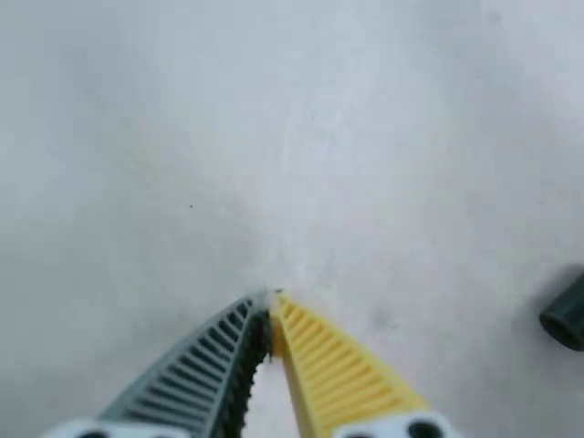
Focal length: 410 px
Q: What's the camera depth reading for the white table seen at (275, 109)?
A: 179 mm
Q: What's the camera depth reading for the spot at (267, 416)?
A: 151 mm
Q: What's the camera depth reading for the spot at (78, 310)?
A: 158 mm
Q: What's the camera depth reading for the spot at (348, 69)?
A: 185 mm
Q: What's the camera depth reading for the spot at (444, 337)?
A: 159 mm
